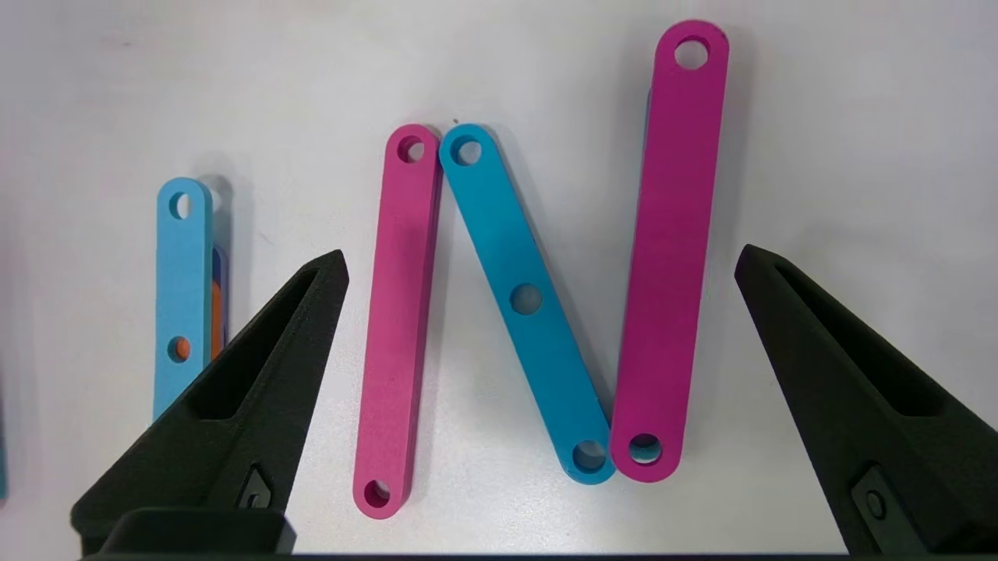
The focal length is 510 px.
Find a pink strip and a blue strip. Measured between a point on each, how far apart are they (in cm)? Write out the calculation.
Pink strip: pixel (410, 180), depth ≈ 16.4 cm
Blue strip: pixel (479, 181), depth ≈ 15.9 cm
Offset across the image ≈ 2.3 cm
Depth offset = 16.4 - 15.9 = 0.5 cm
Total distance = sqrt(offset across the image^2 + depth offset^2) = sqrt(2.3^2 + 0.5^2) = 2.4 cm
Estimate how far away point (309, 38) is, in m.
0.180
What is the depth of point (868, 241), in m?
0.142
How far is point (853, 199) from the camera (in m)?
0.143
